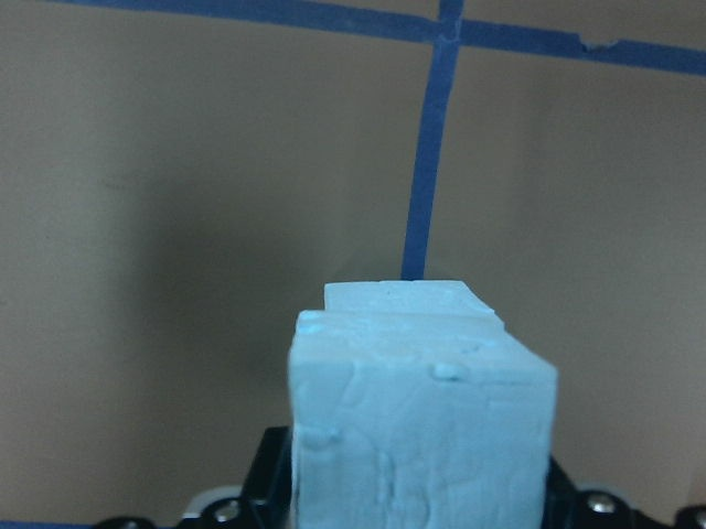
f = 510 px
Please identify which of point 160,127 and point 73,476 is nearest the camera. Answer in JSON.
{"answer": "point 160,127"}

depth of point 474,274
In mm, please. Answer in JSON.
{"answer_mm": 227}

Report the depth value at point 684,225. In mm, please. Answer in JSON.
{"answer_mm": 228}

Tell me the distance from the camera to point 631,187. In mm, please. Answer in JSON.
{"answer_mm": 222}

Let me check the distance from point 160,127 to point 474,274. In mm, please. Answer in JSON.
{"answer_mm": 146}

What's the as-the-crow-flies distance from point 631,187 to point 73,476? In mm, please. Answer in JSON.
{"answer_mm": 285}

how far away is point 516,129 from the camera in this shot
In mm, please. Answer in JSON.
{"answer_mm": 214}

What depth would a depth sensor at the camera report for point 171,23? In mm, please. Answer in JSON.
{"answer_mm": 197}

